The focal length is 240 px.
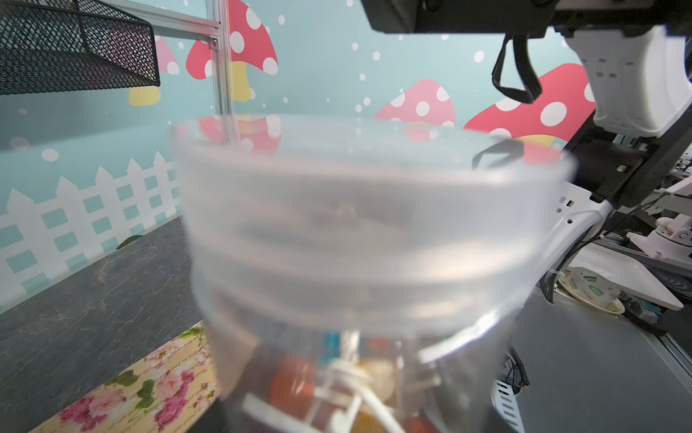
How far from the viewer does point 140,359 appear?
0.365m

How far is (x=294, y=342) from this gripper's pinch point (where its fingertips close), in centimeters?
14.0

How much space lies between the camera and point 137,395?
0.326 metres

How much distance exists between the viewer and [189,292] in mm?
474

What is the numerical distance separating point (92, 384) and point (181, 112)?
564 mm

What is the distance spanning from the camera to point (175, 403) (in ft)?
1.071

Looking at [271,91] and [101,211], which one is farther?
[271,91]

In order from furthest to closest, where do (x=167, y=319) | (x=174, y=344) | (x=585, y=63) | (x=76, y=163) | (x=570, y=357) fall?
1. (x=570, y=357)
2. (x=76, y=163)
3. (x=167, y=319)
4. (x=174, y=344)
5. (x=585, y=63)

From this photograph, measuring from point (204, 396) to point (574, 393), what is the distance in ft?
2.066

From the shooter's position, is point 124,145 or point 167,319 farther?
point 124,145

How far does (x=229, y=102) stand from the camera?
748 millimetres

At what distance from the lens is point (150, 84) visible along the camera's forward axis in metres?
0.398

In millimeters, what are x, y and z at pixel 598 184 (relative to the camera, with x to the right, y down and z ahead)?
(307, -29, 298)

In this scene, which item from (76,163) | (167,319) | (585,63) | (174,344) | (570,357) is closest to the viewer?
(585,63)

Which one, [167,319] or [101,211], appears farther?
[101,211]

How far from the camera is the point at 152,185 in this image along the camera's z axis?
61.4cm

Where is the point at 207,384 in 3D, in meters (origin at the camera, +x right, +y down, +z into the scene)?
(-0.206, 0.237, 0.350)

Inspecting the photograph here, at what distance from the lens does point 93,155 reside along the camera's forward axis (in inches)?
18.99

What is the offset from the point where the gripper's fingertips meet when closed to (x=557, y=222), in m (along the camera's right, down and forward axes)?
(0.249, -0.036, 0.195)

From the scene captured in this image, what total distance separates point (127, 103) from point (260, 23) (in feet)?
1.218

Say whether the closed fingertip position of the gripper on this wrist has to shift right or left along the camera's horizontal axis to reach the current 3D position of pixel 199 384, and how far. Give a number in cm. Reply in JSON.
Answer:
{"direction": "left", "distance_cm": 21.6}

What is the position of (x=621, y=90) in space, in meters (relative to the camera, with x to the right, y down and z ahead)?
(0.242, -0.099, 0.214)

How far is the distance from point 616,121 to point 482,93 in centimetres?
36.3

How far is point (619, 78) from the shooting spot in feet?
0.676

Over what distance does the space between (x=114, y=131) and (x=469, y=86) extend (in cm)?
78.7

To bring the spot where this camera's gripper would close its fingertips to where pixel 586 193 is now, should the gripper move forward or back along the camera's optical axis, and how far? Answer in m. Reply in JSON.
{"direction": "forward", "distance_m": 0.200}

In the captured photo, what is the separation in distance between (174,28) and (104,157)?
0.319 metres
